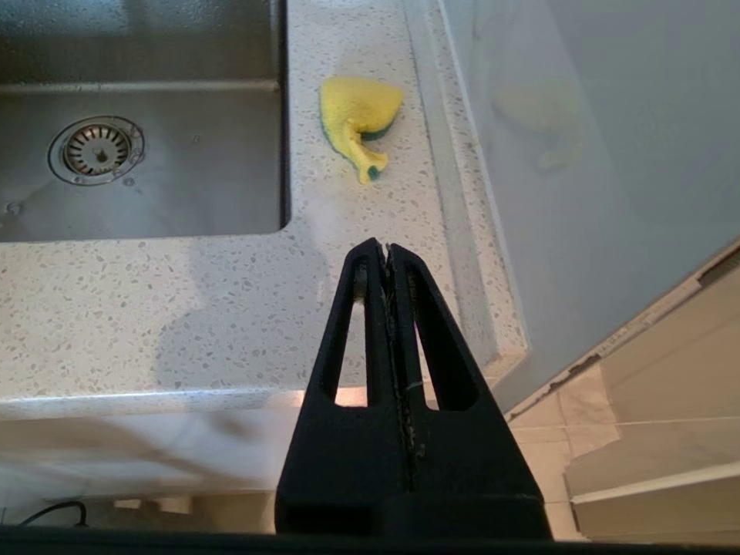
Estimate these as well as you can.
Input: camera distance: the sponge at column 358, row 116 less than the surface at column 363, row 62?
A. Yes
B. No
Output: A
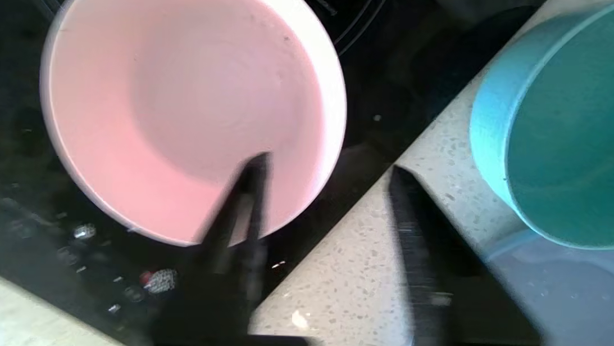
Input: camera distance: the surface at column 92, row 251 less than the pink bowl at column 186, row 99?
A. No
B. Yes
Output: A
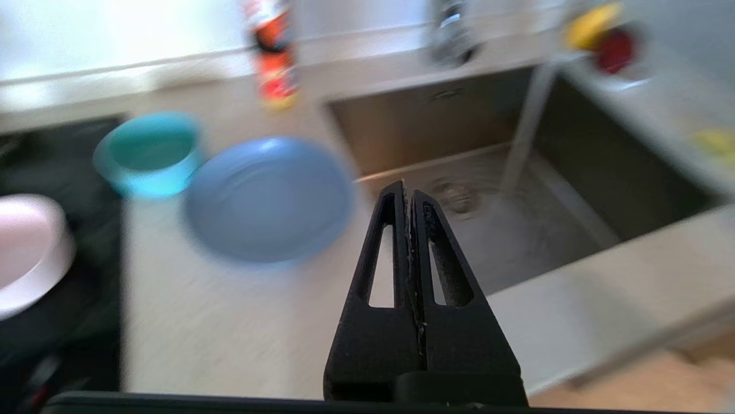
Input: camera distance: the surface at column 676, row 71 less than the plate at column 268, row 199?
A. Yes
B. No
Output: B
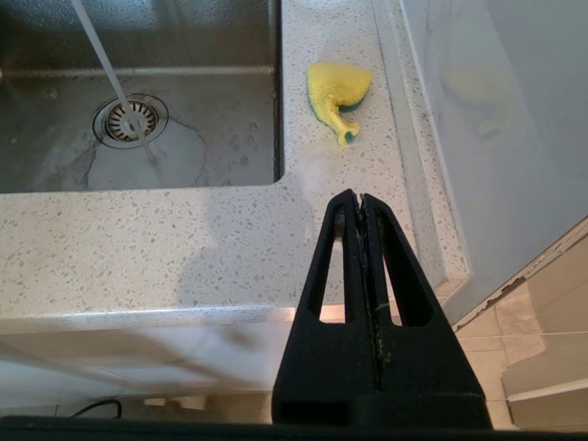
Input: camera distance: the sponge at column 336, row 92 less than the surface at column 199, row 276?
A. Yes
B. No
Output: B
